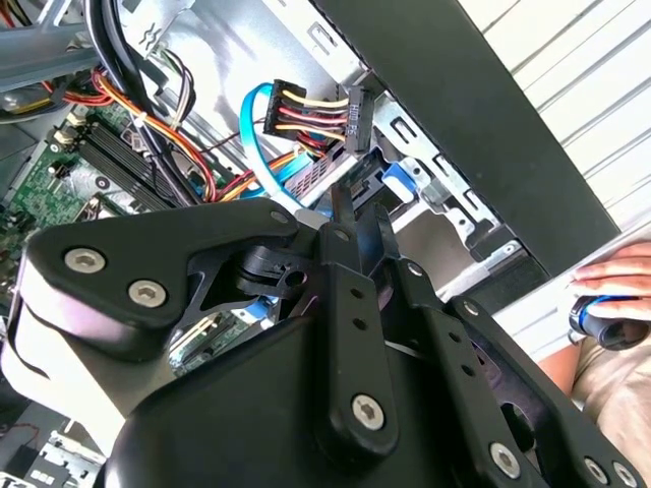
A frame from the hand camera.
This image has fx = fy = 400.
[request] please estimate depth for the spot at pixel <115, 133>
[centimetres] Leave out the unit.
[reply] 32.1
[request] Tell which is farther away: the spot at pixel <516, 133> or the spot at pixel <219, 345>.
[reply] spot at pixel <219, 345>
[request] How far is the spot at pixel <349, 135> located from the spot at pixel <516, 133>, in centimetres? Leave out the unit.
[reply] 6.7
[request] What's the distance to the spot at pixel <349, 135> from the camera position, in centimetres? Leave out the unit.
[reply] 15.0
